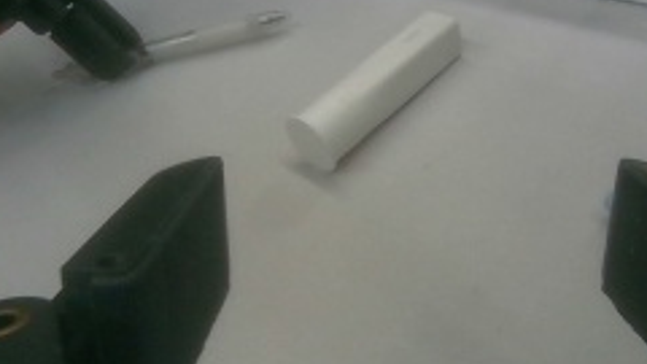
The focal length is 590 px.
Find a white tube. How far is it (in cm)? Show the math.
Pixel: (373, 87)
Endpoints: (356, 69), (392, 112)
Size in pixels = √((392 - 356)² + (112 - 69)²) = 56 px
Real size ≈ 2.3 cm
Distance from the camera = focal length × real size / size in pixels = 590 × 2.3 / 56 = 24.2 cm
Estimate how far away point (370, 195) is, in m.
0.224
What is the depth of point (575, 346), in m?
0.164
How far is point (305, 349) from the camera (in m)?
0.183
